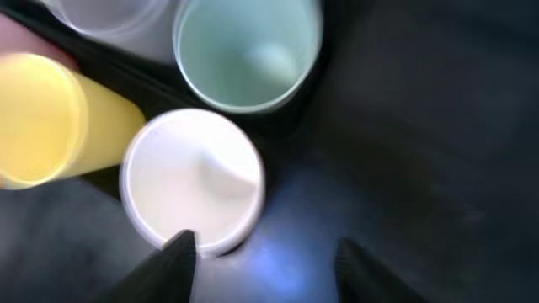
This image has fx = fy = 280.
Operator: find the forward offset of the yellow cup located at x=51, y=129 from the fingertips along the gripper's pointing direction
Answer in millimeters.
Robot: About 70 mm, forward only.
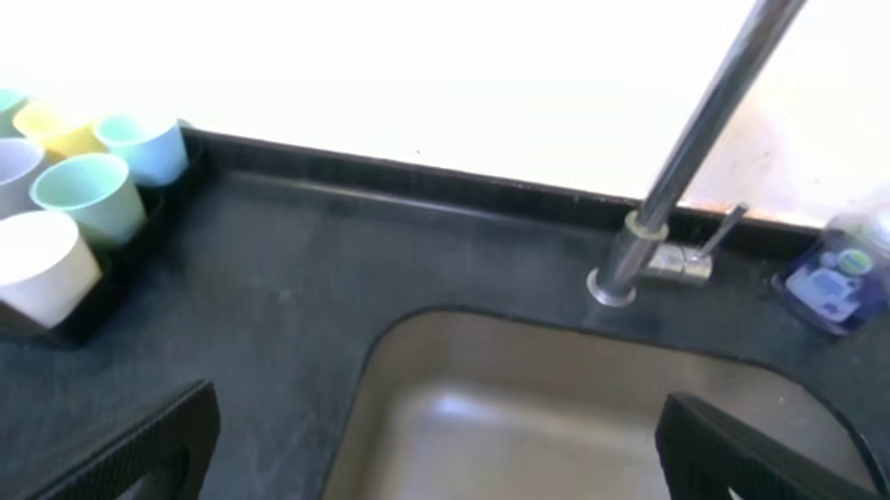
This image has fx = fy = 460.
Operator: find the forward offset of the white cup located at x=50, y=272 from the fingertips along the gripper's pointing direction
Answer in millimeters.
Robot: About 217 mm, forward only.
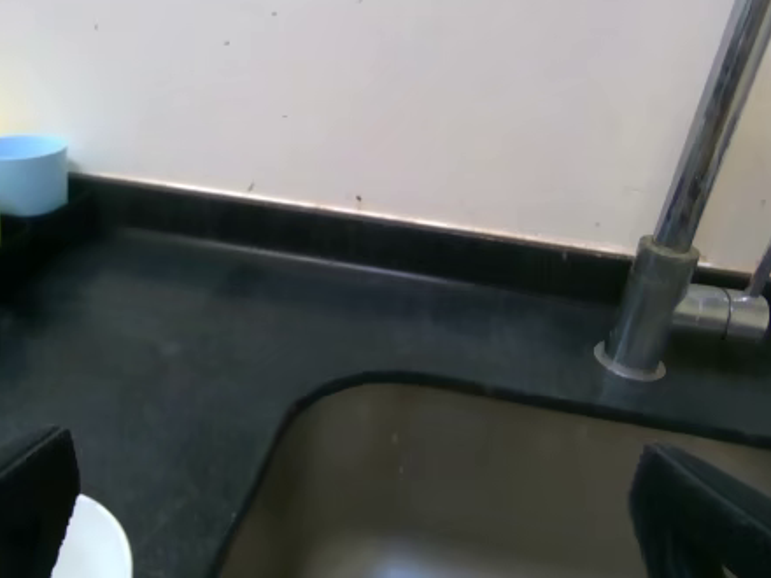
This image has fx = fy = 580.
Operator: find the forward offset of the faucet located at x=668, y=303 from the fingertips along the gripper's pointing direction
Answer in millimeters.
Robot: About 251 mm, forward only.
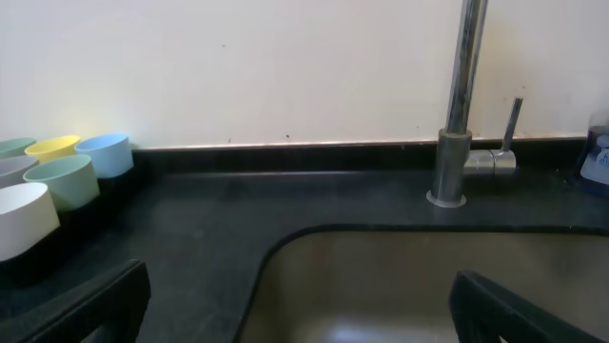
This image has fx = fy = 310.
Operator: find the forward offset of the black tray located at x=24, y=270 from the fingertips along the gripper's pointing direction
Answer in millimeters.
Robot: About 159 mm, forward only.
